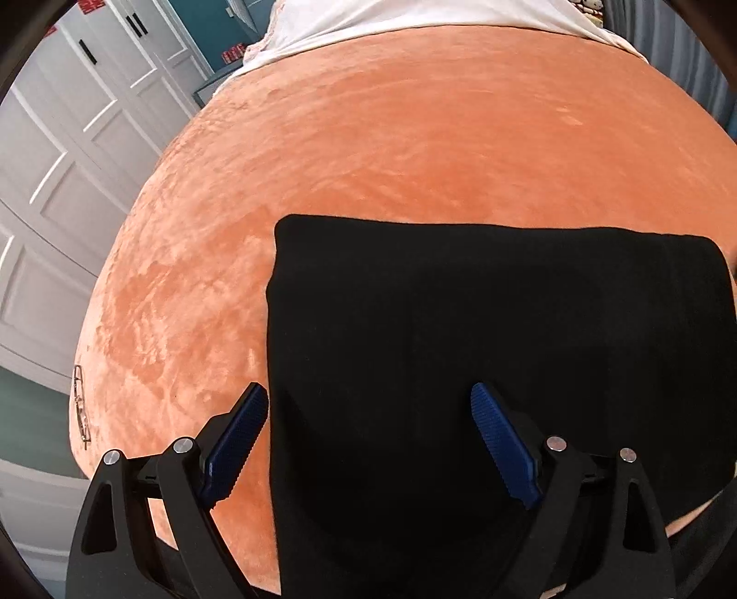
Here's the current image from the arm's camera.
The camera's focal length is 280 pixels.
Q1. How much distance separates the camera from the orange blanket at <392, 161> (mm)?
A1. 246mm.

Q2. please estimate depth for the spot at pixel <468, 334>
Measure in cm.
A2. 15.4cm.

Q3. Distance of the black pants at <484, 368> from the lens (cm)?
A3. 14.4cm.

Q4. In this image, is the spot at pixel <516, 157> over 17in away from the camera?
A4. No.

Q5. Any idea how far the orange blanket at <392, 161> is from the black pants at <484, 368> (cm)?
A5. 20.5cm.

